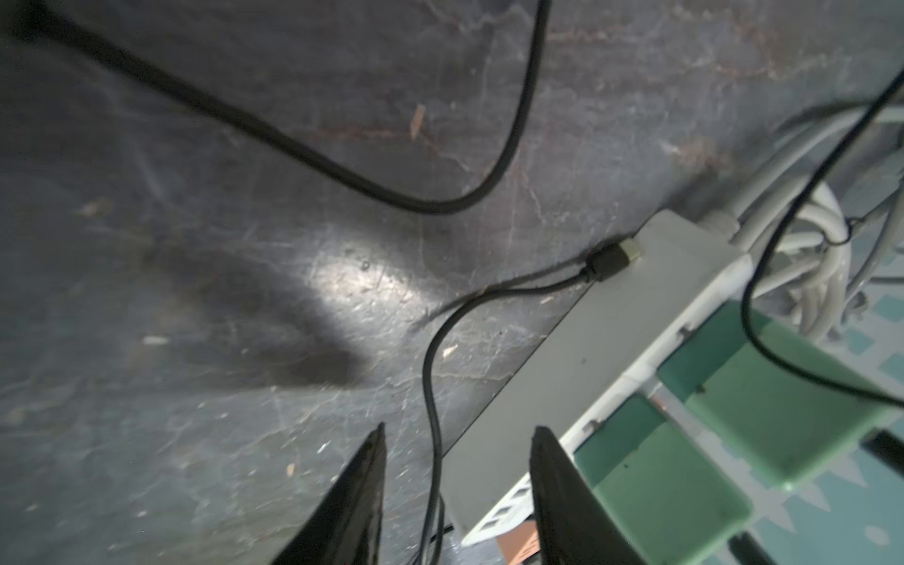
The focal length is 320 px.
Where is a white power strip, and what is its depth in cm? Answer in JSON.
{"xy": [612, 352], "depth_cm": 11.8}
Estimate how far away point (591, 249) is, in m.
0.117
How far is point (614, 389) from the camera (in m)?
0.119
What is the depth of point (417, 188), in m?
0.074
